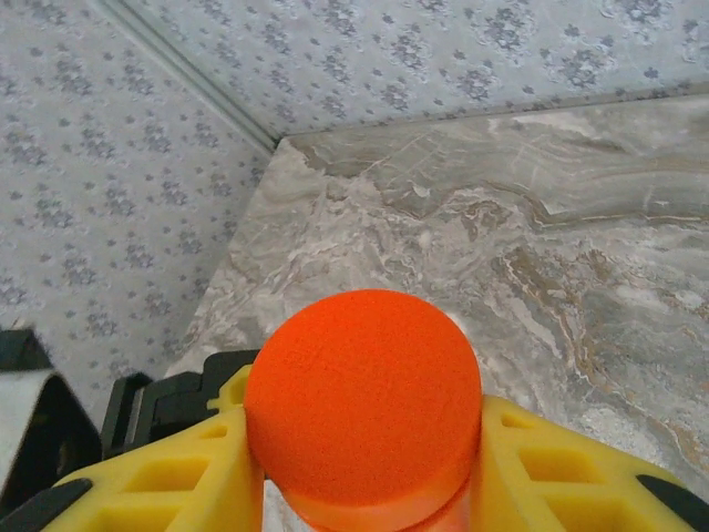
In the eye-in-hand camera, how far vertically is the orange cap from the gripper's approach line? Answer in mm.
Up 11 millimeters.

